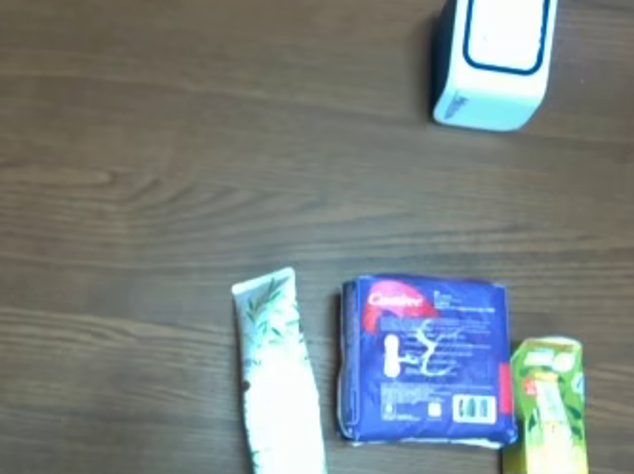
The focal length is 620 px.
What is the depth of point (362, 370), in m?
0.458
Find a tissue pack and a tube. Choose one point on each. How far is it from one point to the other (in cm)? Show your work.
Tissue pack: at (425, 374), depth ≈ 45.7 cm
Tube: at (280, 408), depth ≈ 44.4 cm
Offset in the image plane ≈ 10.9 cm
Depth offset = 45.7 − 44.4 = 1.3 cm
Total distance = √(offset in the image plane² + depth offset²) = √(10.9² + 1.3²) = 11.0 cm
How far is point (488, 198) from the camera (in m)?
0.568
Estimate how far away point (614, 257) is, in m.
0.573
